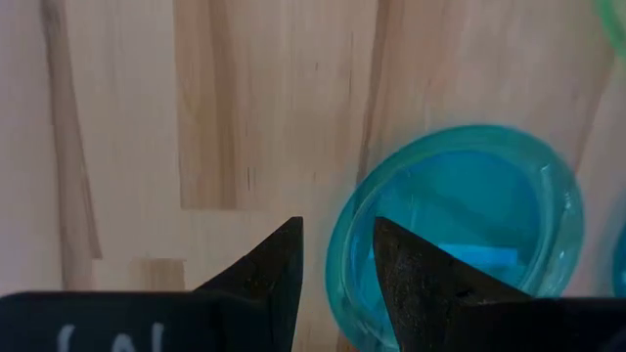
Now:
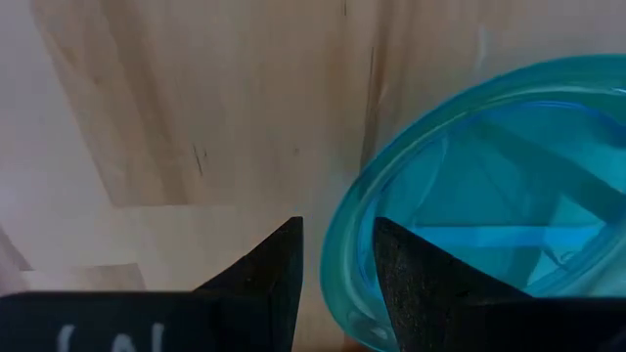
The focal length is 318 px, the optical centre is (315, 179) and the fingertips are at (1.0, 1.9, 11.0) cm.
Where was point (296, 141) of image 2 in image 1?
[314, 168]
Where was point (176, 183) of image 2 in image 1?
[230, 193]
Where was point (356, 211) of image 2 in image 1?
[351, 223]
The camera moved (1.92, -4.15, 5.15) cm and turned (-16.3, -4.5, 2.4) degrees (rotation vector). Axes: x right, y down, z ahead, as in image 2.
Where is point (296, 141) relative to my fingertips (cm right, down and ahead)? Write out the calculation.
Same point in image 1: (314, 168)
Lens distortion: small
Without the rotation = (314, 168) rotated by (16.3, 4.5, -2.4) degrees = (337, 73)
Parallax in y = 73 - 141 = -68 px
Pixels from centre = 73 - 179 = -106 px
Depth = (focal length × move down - pixels from centre × move ahead) / parallax = (318 × (-4.15) - (-106) × 5.15) / (-68) = (-1319.7 - (-545.9)) / (-68) = -773.8 / (-68) = 11.4 cm
Right of the camera = (x - centre x) × depth / focal length = (296 - 315) × 11.4 / 318 = -0.7 cm
Down from the camera = (y - centre y) × depth / focal length = (141 - 179) × 11.4 / 318 = -1.4 cm
From the fingertips = (right, down, depth) - fingertips = (-0.7, -1.4, 11.4) - (1.0, 1.9, 11.0) = (-1.7, -3.3, 0.4) cm
Between the fingers? no
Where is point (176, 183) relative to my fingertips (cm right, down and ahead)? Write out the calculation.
Same point in image 1: (230, 193)
Lens distortion: small
Without the rotation = (230, 193) rotated by (16.3, 4.5, -2.4) degrees = (253, 105)
Parallax in y = 105 - 183 = -78 px
Pixels from centre = 105 - 179 = -74 px
Depth = (focal length × move down - pixels from centre × move ahead) / parallax = (318 × (-4.15) - (-74) × 5.15) / (-78) = (-1319.7 - (-381.1)) / (-78) = -938.6 / (-78) = 12.0 cm
Right of the camera = (x - centre x) × depth / focal length = (176 - 315) × 12.0 / 318 = -5.2 cm
Down from the camera = (y - centre y) × depth / focal length = (183 - 179) × 12.0 / 318 = 0.2 cm
From the fingertips = (right, down, depth) - fingertips = (-5.2, 0.2, 12.0) - (1.0, 1.9, 11.0) = (-6.2, -1.7, 1.0) cm
Between the fingers? no
